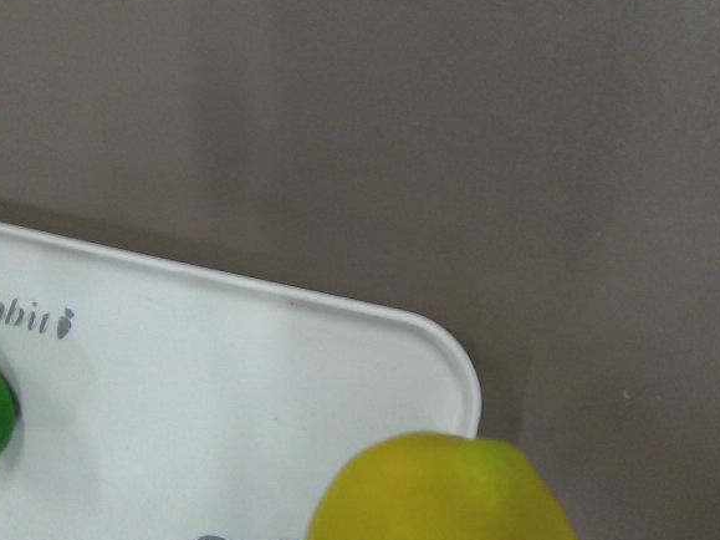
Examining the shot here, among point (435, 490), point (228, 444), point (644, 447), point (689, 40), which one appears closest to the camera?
point (435, 490)

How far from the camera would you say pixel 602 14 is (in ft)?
0.632

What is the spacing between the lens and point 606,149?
0.200 metres

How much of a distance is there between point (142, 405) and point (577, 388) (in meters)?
0.195

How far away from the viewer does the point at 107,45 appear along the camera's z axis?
0.799 feet

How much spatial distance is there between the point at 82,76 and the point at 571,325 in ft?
0.745

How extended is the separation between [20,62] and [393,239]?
0.184 meters

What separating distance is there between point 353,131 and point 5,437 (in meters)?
0.227

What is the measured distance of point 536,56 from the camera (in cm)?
20.1

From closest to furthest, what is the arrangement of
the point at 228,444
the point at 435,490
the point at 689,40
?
the point at 435,490
the point at 689,40
the point at 228,444

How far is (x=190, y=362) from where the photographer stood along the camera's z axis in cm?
26.1

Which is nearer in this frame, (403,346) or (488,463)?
(488,463)

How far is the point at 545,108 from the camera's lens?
203 mm

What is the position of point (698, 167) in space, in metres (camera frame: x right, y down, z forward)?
(0.115, -0.035, 0.194)

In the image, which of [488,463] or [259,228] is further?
[259,228]

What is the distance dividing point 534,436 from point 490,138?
11.8cm

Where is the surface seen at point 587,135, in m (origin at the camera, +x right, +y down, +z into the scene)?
(0.080, -0.047, 0.201)

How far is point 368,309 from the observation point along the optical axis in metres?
0.224

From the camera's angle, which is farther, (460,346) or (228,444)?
(228,444)

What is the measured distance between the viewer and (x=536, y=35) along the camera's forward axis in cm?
19.9

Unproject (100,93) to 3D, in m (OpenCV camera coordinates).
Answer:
(-0.111, -0.075, 0.249)

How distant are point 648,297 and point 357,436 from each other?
0.419ft

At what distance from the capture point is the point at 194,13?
231 mm
